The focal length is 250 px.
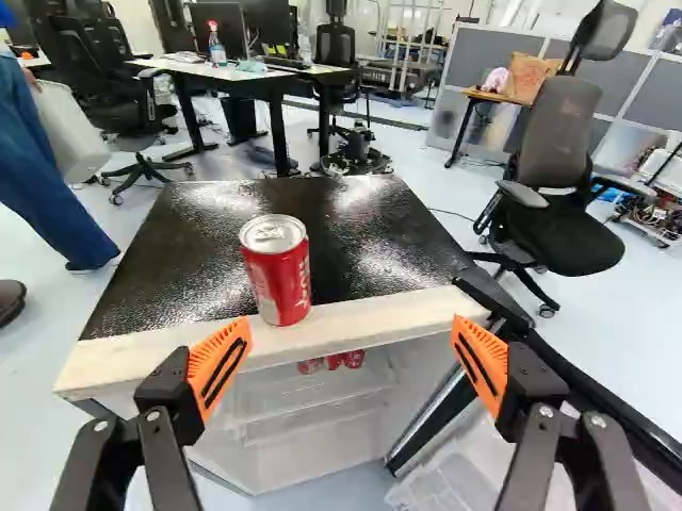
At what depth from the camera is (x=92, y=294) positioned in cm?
121.1

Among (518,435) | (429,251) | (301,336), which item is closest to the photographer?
(518,435)

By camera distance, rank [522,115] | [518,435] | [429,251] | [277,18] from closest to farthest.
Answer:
[518,435], [429,251], [277,18], [522,115]

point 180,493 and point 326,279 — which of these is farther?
point 326,279

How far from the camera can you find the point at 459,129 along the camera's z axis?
9.104ft

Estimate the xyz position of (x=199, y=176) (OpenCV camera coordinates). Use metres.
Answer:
(-1.345, -0.789, 2.247)

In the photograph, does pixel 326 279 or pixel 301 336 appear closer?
pixel 301 336

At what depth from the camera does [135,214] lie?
172.1 cm

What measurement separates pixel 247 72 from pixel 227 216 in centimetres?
161.9

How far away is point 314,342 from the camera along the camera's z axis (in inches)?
9.98

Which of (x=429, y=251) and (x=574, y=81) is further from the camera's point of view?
(x=574, y=81)

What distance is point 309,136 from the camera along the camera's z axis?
10.645ft

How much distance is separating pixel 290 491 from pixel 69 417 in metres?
0.799

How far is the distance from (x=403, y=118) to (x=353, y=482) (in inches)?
187.81

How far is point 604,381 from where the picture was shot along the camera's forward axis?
1.099m

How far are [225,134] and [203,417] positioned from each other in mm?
3728

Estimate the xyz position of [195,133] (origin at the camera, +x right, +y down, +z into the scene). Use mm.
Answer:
(-1535, -1295, 2486)

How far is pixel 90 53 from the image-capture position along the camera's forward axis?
1.225 m

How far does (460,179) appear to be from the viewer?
2.627 meters

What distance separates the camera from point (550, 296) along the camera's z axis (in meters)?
1.465

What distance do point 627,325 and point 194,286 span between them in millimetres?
2009

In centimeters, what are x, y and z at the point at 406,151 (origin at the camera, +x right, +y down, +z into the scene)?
(67.1, -138.2, 309.9)

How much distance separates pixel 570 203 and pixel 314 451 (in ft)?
5.323
